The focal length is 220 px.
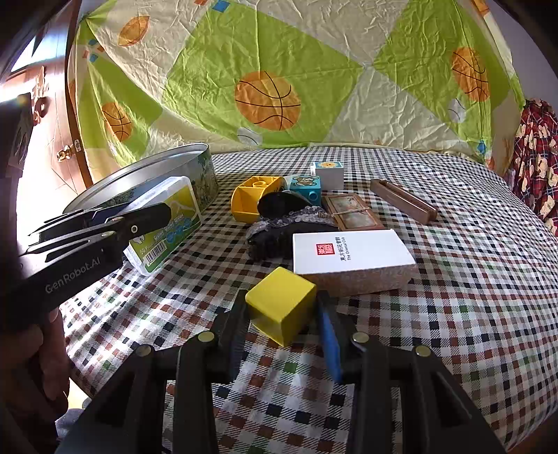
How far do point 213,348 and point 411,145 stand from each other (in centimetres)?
56.5

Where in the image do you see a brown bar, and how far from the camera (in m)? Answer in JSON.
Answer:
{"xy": [403, 203], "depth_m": 0.210}

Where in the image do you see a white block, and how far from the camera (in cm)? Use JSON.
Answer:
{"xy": [328, 173], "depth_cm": 26.2}

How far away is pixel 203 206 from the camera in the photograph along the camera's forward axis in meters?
0.26

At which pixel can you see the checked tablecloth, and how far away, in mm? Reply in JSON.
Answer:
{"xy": [453, 279], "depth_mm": 125}

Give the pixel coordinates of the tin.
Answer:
(146, 175)

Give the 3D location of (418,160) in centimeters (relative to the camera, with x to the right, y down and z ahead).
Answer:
(29.5, -17.2, 37.1)

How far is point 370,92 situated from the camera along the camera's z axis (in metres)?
0.37

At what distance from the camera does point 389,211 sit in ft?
0.71

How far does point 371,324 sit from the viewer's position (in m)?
0.11

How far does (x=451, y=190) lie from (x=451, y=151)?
0.26 meters

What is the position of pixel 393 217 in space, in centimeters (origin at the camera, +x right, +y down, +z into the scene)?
(11.9, -2.4, 20.6)

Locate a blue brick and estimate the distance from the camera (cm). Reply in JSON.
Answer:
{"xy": [307, 189], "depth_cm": 20.6}

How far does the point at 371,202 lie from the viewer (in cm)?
23.8

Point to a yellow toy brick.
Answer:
[253,197]

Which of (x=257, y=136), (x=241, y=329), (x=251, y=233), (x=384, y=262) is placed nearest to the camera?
(x=241, y=329)

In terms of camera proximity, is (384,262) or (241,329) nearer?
(241,329)

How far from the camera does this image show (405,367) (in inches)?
2.35

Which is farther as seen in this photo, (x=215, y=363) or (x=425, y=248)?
(x=425, y=248)

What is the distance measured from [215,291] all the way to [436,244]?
19.6 cm

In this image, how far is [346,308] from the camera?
125 mm

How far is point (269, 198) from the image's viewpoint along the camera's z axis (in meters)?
0.17

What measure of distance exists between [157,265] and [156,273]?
1.2 cm
